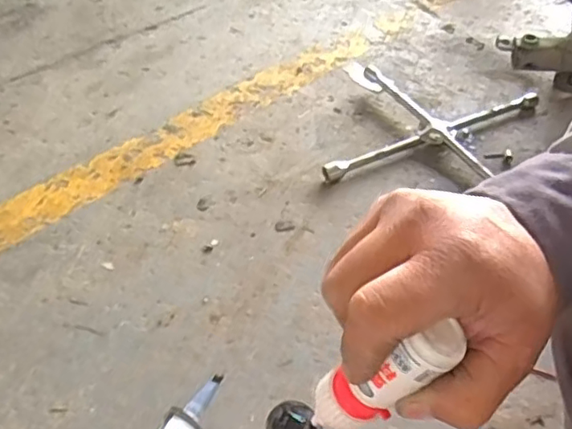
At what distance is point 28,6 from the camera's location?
1.56 m

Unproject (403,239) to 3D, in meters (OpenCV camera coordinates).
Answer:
(0.047, 0.010, 0.236)

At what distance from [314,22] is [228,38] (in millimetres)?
202

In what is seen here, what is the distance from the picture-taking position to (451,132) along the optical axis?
1022mm

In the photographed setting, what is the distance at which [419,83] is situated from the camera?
1.17m

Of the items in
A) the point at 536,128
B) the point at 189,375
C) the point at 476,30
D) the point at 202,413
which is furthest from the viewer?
the point at 476,30

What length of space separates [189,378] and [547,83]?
0.85 m

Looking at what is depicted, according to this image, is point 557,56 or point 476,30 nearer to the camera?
point 557,56

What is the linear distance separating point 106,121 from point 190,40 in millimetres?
325

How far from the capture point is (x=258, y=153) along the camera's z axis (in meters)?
1.05

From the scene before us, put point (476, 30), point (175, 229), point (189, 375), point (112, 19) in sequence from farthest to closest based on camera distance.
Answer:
point (112, 19), point (476, 30), point (175, 229), point (189, 375)

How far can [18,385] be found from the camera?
76.5 cm

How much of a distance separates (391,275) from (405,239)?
0.02 m

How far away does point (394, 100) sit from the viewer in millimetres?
1119

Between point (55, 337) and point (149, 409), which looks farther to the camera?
point (55, 337)

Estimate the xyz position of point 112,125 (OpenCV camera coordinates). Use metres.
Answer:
(-0.326, -0.167, 1.166)

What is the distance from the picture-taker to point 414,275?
0.720 feet

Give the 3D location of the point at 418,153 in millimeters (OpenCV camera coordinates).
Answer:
(228, -105, 1017)

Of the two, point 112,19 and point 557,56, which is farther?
point 112,19

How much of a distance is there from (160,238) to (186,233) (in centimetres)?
4.1

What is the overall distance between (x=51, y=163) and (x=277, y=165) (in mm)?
405

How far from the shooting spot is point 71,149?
44.06 inches

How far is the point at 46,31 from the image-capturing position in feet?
4.81
